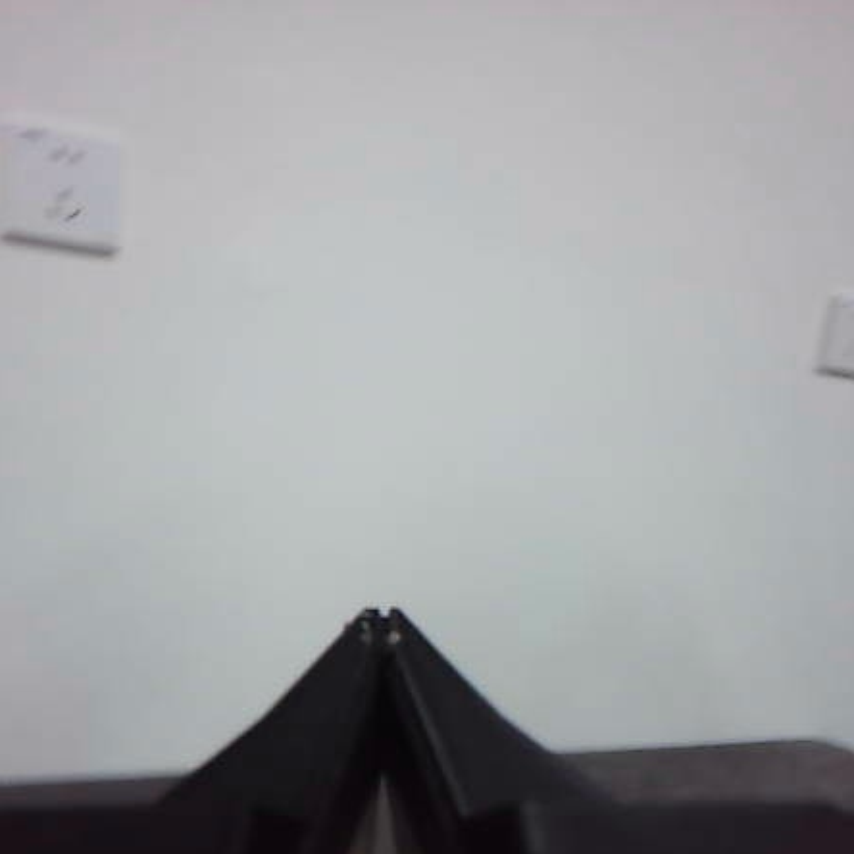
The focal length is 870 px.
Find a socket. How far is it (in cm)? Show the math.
Location: (60, 187)
Endpoints: (54, 248), (63, 121)
Size in the image = √((63 - 54)² + (248 - 121)²) = 127 px
Real size ≈ 10.0 cm
Depth = focal length · real size / size in the image = 870 · 10.0 / 127 = 68.5 cm
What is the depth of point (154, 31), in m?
0.719
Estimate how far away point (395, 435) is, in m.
0.853
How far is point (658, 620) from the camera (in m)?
1.005
